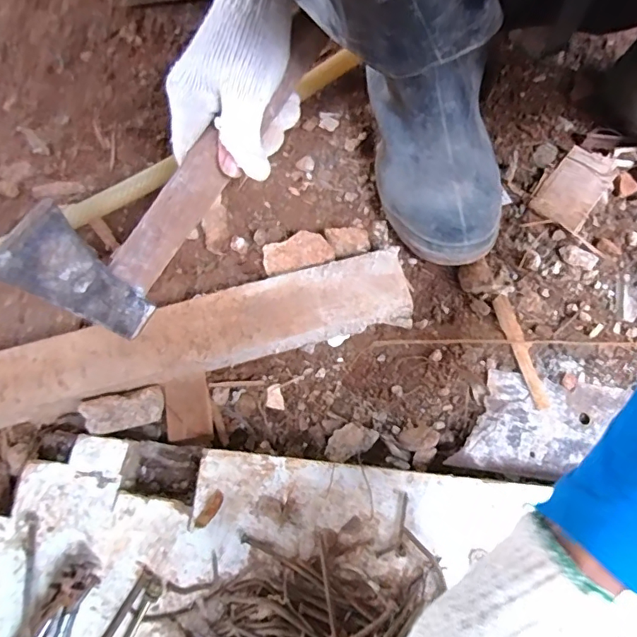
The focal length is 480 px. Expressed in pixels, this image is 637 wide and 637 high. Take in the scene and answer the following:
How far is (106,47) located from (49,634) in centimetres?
54.1

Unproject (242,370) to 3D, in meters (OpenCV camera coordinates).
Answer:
(-0.065, 0.044, 0.409)

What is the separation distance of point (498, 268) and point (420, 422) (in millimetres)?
159

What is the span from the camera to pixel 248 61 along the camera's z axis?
12.73 inches

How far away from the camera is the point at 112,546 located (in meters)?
0.33

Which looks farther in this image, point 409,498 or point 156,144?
point 156,144

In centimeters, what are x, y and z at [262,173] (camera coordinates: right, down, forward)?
(-4.2, -10.8, 35.5)

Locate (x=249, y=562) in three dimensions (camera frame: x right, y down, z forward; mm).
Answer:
(-47, 166, 326)

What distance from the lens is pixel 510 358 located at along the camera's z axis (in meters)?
0.40

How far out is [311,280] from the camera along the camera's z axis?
0.40 m

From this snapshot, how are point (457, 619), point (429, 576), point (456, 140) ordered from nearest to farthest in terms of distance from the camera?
point (457, 619)
point (429, 576)
point (456, 140)

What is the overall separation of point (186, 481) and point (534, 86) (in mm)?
496

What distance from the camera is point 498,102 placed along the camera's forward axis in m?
0.48

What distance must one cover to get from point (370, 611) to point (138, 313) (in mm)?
256

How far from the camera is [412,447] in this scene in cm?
37.9

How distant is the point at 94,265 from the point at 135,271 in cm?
3.1

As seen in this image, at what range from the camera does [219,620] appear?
314 mm

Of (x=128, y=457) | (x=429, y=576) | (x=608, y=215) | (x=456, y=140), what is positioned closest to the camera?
(x=429, y=576)

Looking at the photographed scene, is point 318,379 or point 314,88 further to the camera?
point 314,88

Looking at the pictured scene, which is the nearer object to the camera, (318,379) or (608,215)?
(318,379)

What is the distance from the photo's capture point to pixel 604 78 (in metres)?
0.47

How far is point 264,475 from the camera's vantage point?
344 millimetres

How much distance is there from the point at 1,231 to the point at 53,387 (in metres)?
0.18
